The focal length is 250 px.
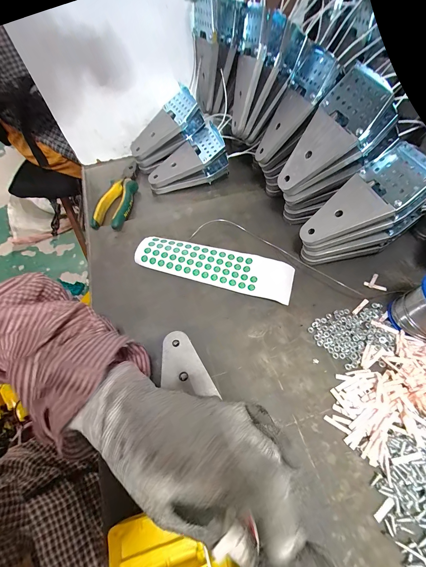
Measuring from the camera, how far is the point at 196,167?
402 millimetres

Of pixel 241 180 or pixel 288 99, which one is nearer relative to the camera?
pixel 288 99

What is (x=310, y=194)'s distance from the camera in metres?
0.339

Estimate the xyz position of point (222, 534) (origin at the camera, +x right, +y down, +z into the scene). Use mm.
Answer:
(5, 149, 145)

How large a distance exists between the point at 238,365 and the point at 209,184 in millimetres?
306

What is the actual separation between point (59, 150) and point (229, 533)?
1.027m

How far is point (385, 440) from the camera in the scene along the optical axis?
0.762 feet

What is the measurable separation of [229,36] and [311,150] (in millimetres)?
205

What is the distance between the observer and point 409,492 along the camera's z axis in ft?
0.715

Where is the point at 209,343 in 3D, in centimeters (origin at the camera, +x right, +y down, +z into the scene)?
(-0.4, 7.3, 29.9)

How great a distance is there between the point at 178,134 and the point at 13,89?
1.668 feet

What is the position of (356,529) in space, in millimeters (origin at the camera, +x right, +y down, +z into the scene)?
(123, 212, 211)

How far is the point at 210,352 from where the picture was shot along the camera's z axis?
295 mm

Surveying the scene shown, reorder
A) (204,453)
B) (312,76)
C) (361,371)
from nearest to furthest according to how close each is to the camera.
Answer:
(204,453) → (361,371) → (312,76)

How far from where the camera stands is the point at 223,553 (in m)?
0.142

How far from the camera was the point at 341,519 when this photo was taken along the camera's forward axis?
0.215 meters

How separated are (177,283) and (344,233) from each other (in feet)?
0.718

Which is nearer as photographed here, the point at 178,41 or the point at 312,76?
the point at 312,76

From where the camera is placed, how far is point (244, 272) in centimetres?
33.8

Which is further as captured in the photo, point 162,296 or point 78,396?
point 162,296

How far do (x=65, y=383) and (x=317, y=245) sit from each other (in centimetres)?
30.0

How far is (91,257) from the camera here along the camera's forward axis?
355 millimetres

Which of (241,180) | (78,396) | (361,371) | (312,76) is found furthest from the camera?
(241,180)
